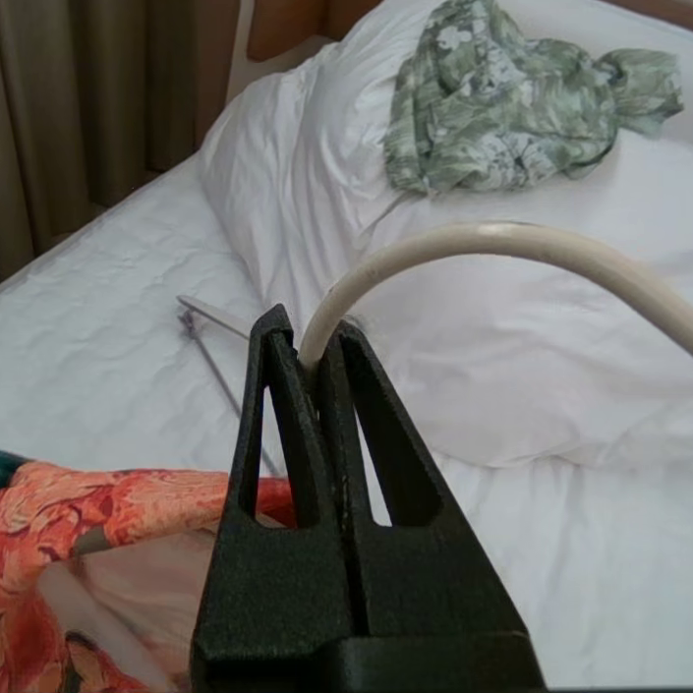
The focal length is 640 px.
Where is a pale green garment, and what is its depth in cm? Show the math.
Location: (515, 109)
Opposite edges: (392, 98), (681, 98)
Apparent size = 681 - 392 = 289 px
Actual size ≈ 41.9 cm
Distance from the camera = focal length * actual size / apparent size = 640 * 41.9 / 289 = 92.8 cm
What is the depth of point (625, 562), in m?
0.894
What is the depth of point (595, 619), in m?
0.828
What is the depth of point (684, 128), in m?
1.141
